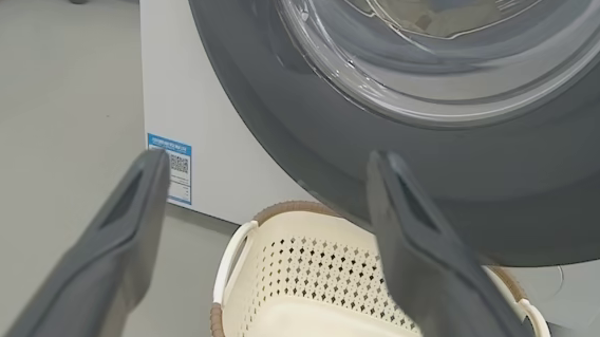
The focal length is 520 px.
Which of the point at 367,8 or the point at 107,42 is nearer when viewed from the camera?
the point at 367,8

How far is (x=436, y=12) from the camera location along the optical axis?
50.7cm

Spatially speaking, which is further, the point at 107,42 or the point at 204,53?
the point at 107,42

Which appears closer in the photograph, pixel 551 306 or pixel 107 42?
pixel 551 306

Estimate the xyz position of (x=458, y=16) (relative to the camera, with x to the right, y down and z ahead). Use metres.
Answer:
(0.156, -0.149, 0.501)

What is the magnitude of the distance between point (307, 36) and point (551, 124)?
0.236 meters

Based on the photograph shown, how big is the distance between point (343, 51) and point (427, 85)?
0.294 feet

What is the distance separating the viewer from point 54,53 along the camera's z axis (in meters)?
1.107

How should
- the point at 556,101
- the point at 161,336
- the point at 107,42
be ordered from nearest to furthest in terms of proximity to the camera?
the point at 556,101
the point at 161,336
the point at 107,42

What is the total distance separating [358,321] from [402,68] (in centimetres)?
32.2

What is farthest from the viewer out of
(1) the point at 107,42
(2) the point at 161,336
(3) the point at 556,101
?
(1) the point at 107,42

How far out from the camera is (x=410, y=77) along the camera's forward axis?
520 millimetres

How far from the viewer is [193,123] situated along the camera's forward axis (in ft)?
2.110

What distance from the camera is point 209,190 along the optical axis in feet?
2.335

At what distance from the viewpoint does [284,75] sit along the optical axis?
521 mm

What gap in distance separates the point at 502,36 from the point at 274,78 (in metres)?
0.225

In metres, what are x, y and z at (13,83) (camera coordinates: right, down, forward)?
(-0.584, -0.168, 0.996)

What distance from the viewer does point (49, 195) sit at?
777 mm

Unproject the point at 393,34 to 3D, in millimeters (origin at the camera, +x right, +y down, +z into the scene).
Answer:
(96, -138, 526)

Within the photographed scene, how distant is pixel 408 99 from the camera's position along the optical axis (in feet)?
1.689

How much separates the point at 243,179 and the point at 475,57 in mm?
327

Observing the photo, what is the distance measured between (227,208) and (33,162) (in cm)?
36.3

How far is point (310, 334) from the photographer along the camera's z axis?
0.651 meters
